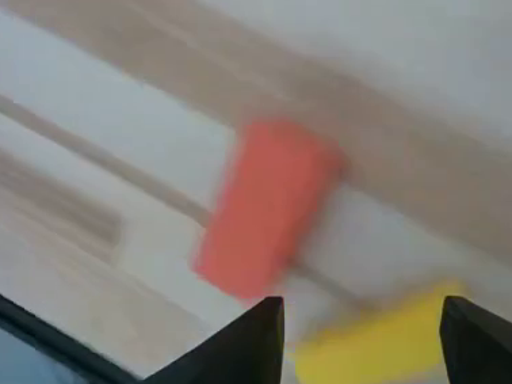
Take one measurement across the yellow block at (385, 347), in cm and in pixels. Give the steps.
True size: about 3.3 cm
Endpoints: (372, 312), (399, 382)
Size in pixels = sqrt((399 - 372)^2 + (382 - 312)^2) = 75 px
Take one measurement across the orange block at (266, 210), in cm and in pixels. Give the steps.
True size: about 3.1 cm
Endpoints: (224, 187), (304, 232)
Size in pixels = sqrt((304 - 224)^2 + (232 - 187)^2) = 92 px
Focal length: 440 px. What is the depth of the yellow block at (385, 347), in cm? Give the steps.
Depth = focal length * true size / size in pixels = 440 * 3.3 / 75 = 19.4 cm
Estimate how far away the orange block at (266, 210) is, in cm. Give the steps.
Depth = focal length * true size / size in pixels = 440 * 3.1 / 92 = 14.8 cm
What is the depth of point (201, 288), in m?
0.197
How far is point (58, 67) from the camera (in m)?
0.172
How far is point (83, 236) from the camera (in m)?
0.199
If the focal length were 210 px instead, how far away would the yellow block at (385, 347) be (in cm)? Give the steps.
Depth = focal length * true size / size in pixels = 210 * 3.3 / 75 = 9.2 cm
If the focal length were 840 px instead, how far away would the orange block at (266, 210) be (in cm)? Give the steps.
Depth = focal length * true size / size in pixels = 840 * 3.1 / 92 = 28.3 cm
